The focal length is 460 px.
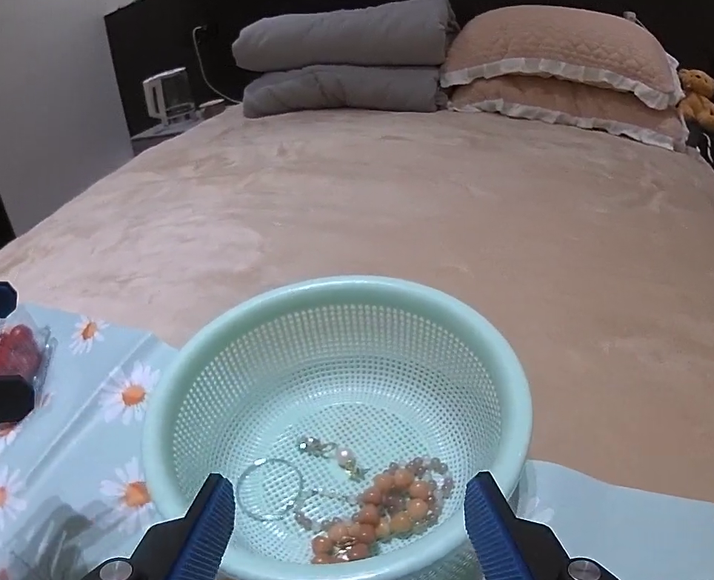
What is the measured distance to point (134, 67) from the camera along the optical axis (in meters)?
1.866

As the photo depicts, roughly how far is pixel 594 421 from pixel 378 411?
6.21 inches

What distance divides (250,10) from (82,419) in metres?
1.781

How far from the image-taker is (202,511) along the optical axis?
0.084 m

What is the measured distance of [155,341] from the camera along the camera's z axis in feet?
1.240

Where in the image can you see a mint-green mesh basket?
(167, 424)

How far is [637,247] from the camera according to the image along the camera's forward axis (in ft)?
1.628

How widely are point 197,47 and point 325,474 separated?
1.927 meters

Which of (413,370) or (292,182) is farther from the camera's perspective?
(292,182)

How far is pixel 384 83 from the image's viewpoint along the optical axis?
1.187 m

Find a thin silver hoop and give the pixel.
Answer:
[271, 488]

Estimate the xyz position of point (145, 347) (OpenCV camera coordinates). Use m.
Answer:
(-0.186, 0.046, 0.370)

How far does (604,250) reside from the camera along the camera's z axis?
0.489m

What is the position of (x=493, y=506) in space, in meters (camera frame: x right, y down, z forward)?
(0.032, 0.048, 0.092)

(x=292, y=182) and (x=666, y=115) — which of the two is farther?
(x=666, y=115)

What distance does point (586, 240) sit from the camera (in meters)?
0.507

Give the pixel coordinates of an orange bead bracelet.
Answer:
(382, 512)

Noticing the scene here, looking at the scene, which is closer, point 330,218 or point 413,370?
point 413,370

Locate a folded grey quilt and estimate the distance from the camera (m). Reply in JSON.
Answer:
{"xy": [345, 61], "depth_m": 1.198}

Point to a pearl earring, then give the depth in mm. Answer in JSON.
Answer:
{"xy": [343, 457], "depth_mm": 275}

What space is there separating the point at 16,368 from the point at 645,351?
569 mm

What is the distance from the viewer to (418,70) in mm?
1174
